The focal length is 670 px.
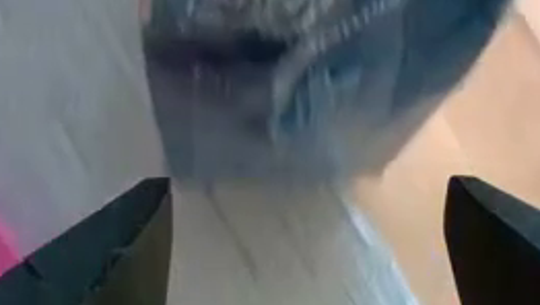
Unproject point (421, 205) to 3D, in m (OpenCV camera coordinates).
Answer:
(0.051, 0.017, 0.229)

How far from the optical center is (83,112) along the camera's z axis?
21.0cm

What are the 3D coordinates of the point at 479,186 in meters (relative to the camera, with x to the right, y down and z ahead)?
(0.033, 0.005, 0.105)

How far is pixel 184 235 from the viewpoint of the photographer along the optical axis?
20.9 cm

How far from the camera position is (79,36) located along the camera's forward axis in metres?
0.214

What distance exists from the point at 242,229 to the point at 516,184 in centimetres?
9.9

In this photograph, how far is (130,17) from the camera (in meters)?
0.219

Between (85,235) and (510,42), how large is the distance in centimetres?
20.8

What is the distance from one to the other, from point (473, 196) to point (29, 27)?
15.9 centimetres

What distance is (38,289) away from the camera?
69 mm

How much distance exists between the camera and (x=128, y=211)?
0.298ft

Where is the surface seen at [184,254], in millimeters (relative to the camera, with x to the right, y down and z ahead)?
(-26, 31, 208)

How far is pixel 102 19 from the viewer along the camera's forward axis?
21.7 cm

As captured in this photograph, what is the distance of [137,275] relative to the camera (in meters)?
0.082

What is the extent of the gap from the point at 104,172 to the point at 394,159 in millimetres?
95

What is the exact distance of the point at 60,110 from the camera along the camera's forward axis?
20.8cm
